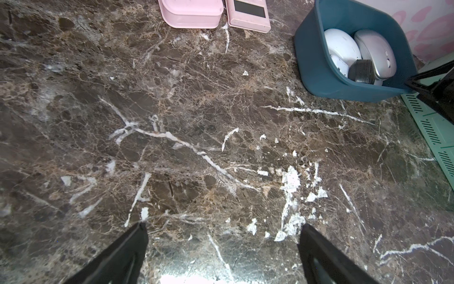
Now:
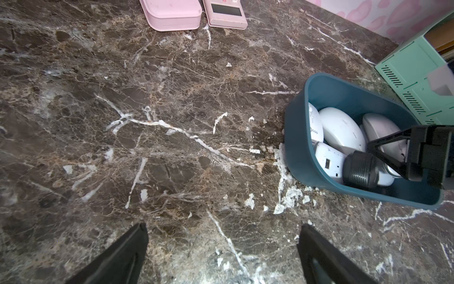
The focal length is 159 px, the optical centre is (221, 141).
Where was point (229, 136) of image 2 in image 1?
[238, 154]
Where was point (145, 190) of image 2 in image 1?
[146, 208]
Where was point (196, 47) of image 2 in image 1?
[212, 50]
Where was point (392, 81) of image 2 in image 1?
[412, 105]
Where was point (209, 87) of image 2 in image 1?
[222, 98]
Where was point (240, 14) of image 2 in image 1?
[263, 15]
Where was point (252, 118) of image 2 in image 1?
[263, 136]
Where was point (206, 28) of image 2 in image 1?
[225, 28]
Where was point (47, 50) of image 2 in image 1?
[48, 40]
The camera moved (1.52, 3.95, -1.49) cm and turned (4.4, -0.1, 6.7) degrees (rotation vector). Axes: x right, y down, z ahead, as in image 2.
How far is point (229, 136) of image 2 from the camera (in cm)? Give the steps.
Match in image 1: (238, 154)
Lens distortion: small
Without the rotation = (238, 154) rotated by (-4.4, 0.1, -6.7) degrees = (241, 164)
Shift in y = 164 − 136 = 28 px
Pixels from centre = 164 − 141 = 23 px
Depth = (focal length × move down − pixels from centre × move ahead) ÷ shift = (159 × 3.95 − 23 × (-1.49)) ÷ 28 = (628.05 − (-34.27)) ÷ 28 = 662.32 ÷ 28 = 23.7 cm
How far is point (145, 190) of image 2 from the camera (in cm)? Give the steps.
Match in image 1: (146, 208)
Lens distortion: small
Without the rotation = (146, 208) rotated by (-4.4, 0.1, -6.7) degrees = (153, 232)
Shift in y = 232 − 190 = 42 px
Pixels from centre = 232 − 141 = 91 px
Depth = (focal length × move down − pixels from centre × move ahead) ÷ shift = (159 × 3.95 − 91 × (-1.49)) ÷ 42 = (628.05 − (-135.59)) ÷ 42 = 763.64 ÷ 42 = 18.2 cm
